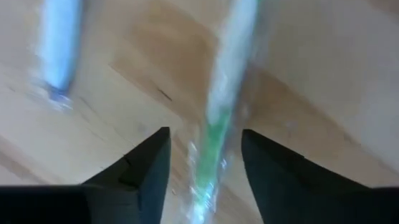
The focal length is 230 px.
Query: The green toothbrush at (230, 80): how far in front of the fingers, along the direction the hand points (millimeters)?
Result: 7 millimeters.
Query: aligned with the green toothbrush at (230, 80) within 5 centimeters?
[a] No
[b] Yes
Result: b
